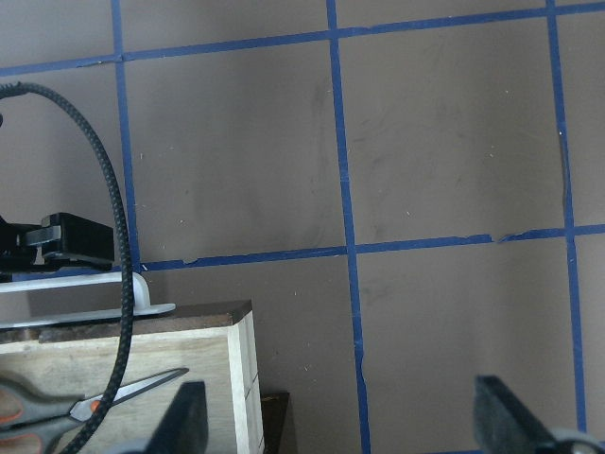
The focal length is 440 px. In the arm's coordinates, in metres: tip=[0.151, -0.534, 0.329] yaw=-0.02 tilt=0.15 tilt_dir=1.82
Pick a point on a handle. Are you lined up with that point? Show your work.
Handle: at (32, 407)
Where the gripper would land: (330, 292)
Gap right in the image ≈ -0.262 m
Gap up in the image ≈ -0.085 m
Image right, in the arm's axes = (cos(yaw), sin(yaw)) = (cos(-0.02), sin(-0.02)) = (1.000, -0.020)
Image up, in the arm's axes = (-sin(yaw), cos(yaw)) = (0.020, 1.000)
Move = gap right × image right + gap up × image up = -0.262 × (1.000, -0.020) + (-0.085) × (0.020, 1.000) = (-0.264, -0.080) m
New position = tip + move = (0.151, -0.534) + (-0.264, -0.080) = (-0.113, -0.614) m
Distance to move = √((-0.264)² + (-0.080)²) = 0.276 m
Lined up (within 0.02 m)? 0.276 ≥ 0.02, so no
